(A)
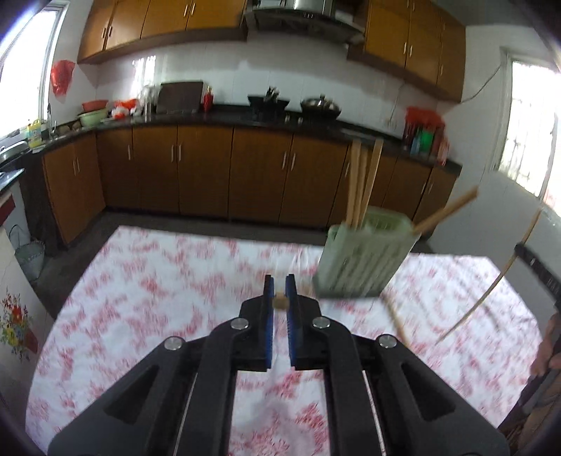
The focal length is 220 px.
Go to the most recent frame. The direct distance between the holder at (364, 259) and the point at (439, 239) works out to 1.97m.
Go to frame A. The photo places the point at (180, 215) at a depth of 1.57m.
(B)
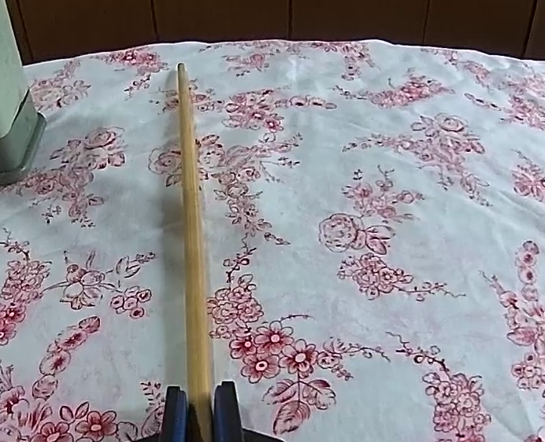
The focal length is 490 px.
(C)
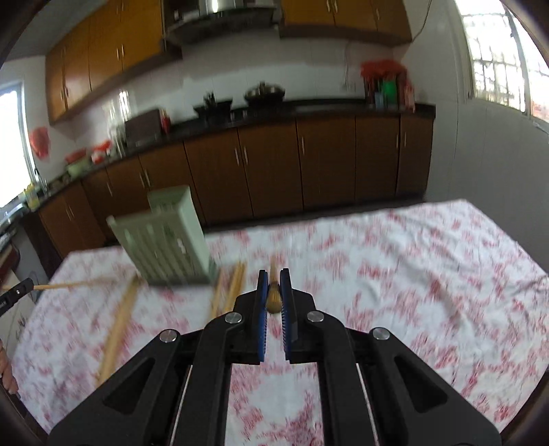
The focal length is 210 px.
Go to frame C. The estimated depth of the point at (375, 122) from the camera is 1.24m.
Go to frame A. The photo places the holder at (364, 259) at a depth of 0.29m.
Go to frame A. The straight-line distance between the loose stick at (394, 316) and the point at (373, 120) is 1.94m.
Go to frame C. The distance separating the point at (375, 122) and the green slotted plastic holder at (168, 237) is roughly 1.48m.
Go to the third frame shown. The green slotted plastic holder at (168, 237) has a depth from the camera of 0.26m.
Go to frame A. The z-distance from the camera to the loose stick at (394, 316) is 0.31m.
